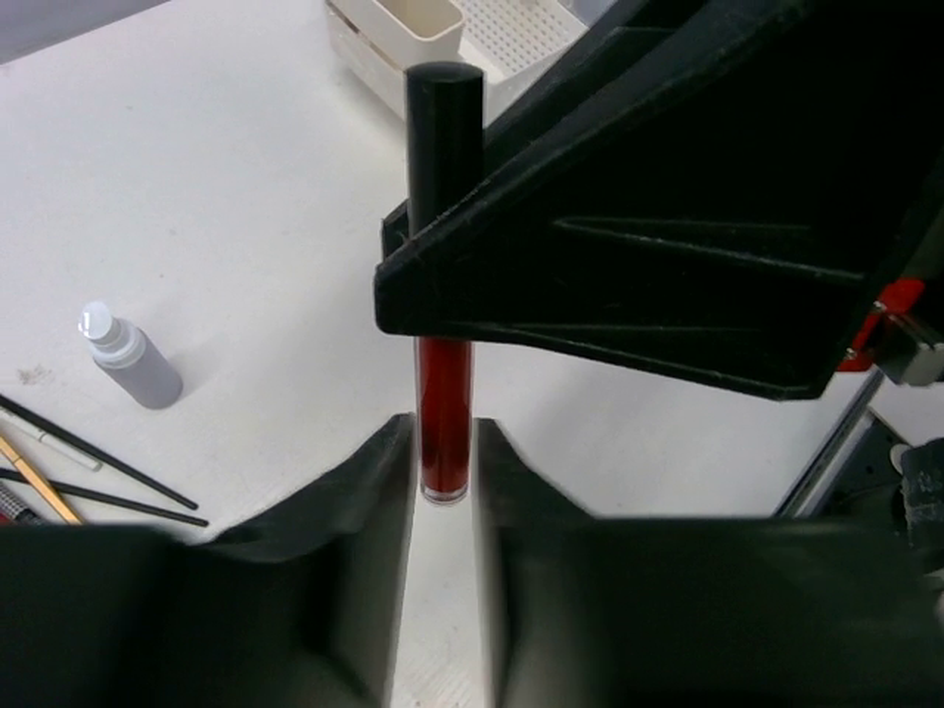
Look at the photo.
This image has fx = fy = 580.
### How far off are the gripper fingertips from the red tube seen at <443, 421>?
Approx. 0.018m.

